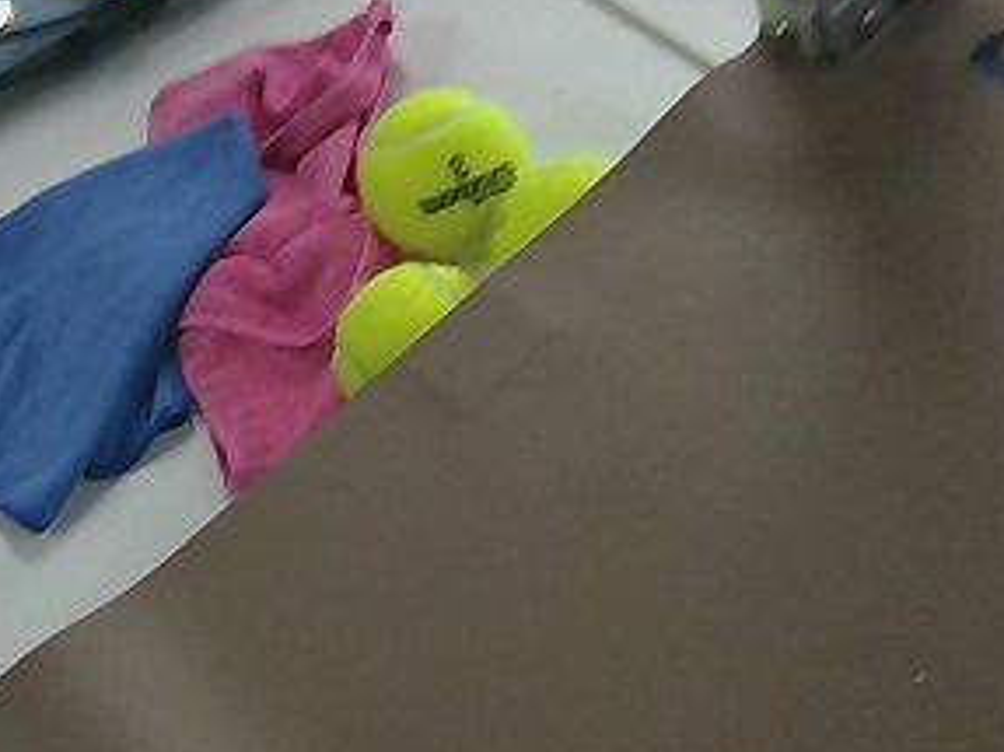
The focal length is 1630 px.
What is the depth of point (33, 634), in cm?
64.1
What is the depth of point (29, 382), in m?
0.694
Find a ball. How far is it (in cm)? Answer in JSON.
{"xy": [446, 152], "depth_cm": 63.7}
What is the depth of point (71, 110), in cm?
79.4
